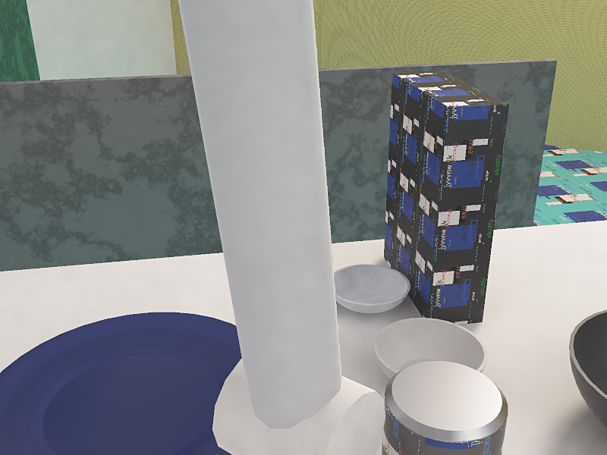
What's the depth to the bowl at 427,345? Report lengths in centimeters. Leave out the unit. 60.7
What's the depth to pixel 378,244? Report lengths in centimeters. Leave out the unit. 83.5
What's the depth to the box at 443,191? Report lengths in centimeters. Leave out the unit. 59.4
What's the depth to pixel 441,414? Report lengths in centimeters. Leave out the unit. 37.5
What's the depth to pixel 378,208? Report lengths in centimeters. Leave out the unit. 113.8
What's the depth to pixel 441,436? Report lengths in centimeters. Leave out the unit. 36.2
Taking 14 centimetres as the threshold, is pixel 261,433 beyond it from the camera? Yes
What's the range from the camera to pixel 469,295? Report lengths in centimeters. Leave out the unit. 64.7
